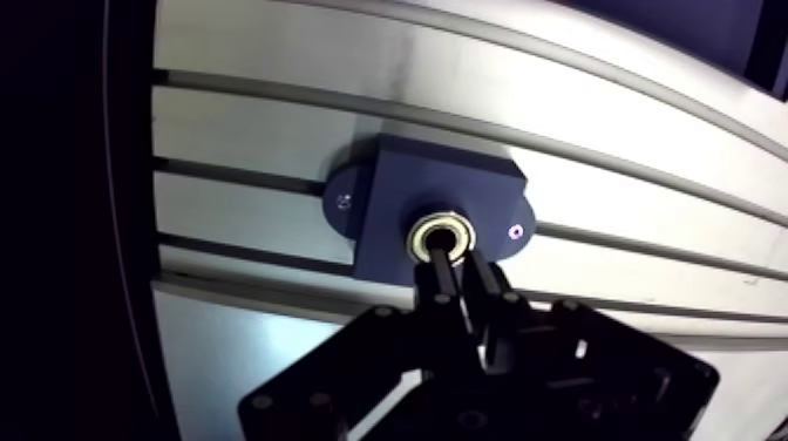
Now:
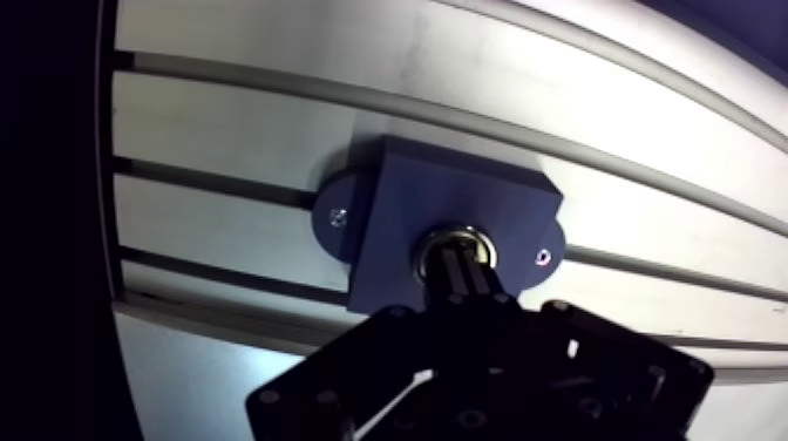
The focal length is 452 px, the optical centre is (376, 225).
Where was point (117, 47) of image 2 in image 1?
[155, 66]
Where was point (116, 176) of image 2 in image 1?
[156, 173]
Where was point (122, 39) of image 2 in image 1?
[159, 59]
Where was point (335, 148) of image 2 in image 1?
[340, 145]
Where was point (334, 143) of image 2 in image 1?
[339, 141]
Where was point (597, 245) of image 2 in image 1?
[566, 222]
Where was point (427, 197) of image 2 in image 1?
[414, 184]
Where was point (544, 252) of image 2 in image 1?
[517, 228]
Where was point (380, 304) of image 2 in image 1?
[380, 272]
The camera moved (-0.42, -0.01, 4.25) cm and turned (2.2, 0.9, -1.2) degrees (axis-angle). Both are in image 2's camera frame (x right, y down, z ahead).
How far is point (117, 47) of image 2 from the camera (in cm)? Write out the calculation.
Match in image 1: (155, 66)
Lens distortion: too large to triangulate
Depth ≈ 15.9 cm
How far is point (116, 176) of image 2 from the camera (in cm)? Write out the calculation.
Match in image 1: (156, 173)
Lens distortion: too large to triangulate
Depth ≈ 18.9 cm
